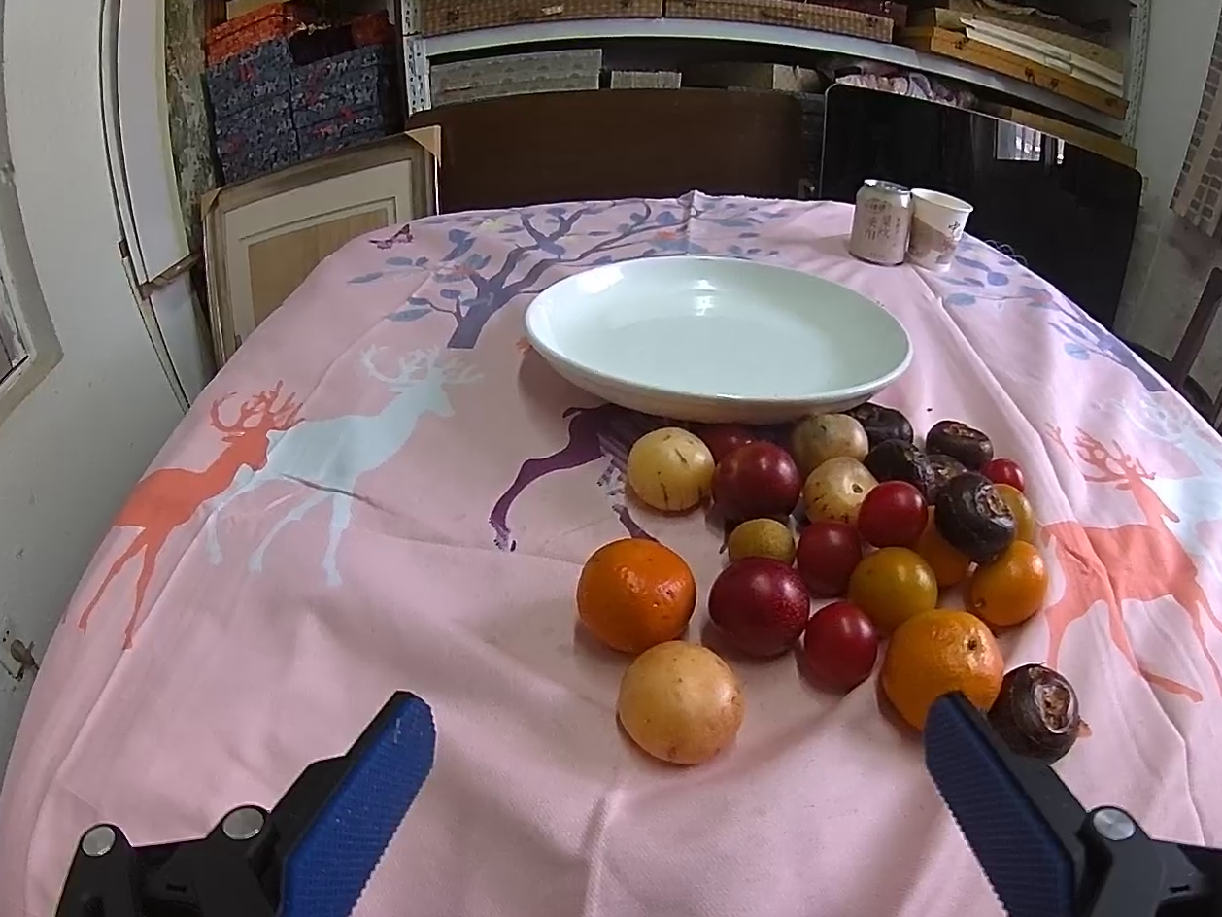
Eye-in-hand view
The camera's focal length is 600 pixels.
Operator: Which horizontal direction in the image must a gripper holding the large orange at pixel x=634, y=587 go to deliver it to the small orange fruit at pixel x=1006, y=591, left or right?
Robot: Right.
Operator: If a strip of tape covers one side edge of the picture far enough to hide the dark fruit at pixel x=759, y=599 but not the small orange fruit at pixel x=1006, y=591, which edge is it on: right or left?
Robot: Left.
